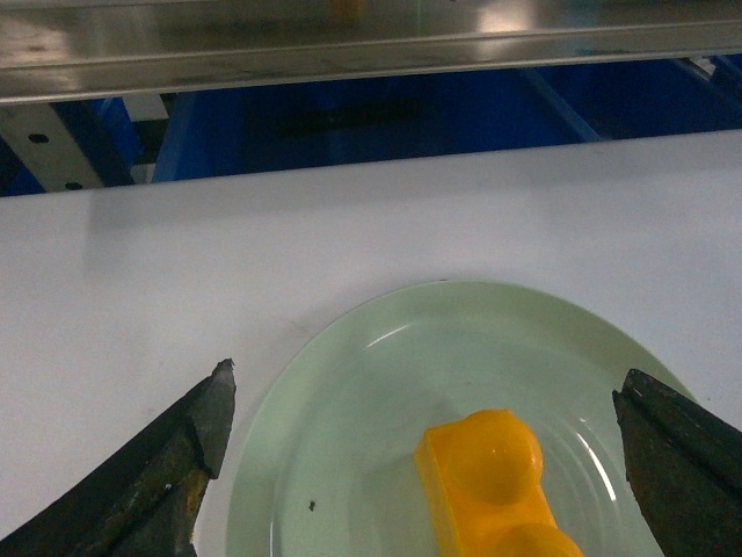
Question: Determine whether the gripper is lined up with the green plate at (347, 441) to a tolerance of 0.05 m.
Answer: No.

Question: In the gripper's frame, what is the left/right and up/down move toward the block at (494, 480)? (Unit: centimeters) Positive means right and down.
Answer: (+2.2, +4.1)

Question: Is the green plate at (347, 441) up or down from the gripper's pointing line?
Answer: down

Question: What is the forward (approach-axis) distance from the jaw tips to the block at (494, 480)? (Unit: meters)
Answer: 0.009

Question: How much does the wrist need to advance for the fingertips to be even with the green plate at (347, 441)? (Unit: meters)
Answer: 0.053

